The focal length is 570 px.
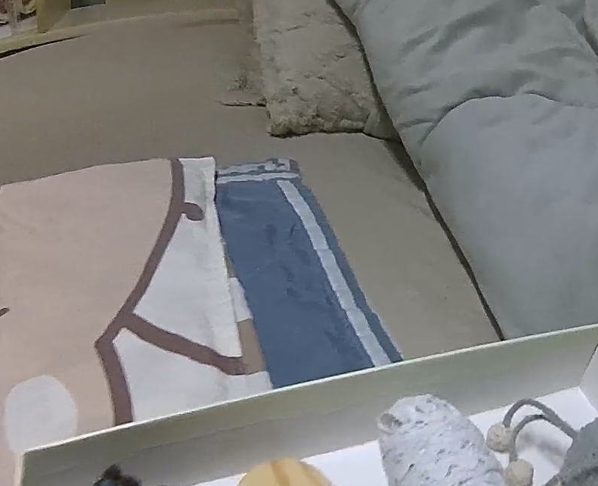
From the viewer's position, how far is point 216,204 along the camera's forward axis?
45.0 cm

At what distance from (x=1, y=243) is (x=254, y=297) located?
22.2cm

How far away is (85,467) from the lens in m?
0.219

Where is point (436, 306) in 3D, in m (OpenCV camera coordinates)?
(0.098, 0.045, 0.394)

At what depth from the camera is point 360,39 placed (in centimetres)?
58.7

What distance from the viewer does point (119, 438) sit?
0.725 feet

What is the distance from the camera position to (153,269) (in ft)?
1.211

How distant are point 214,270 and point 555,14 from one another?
435 mm

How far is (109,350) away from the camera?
0.319 metres

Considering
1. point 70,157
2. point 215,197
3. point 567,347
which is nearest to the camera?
point 567,347

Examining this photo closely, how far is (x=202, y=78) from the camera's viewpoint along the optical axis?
755 mm

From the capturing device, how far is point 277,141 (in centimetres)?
61.7

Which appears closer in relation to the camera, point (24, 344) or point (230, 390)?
point (230, 390)

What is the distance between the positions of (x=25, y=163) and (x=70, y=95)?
18.6 cm

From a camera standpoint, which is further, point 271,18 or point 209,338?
point 271,18

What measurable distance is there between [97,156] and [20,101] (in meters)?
0.238

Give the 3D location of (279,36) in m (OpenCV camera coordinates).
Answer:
(-0.031, -0.253, 0.658)
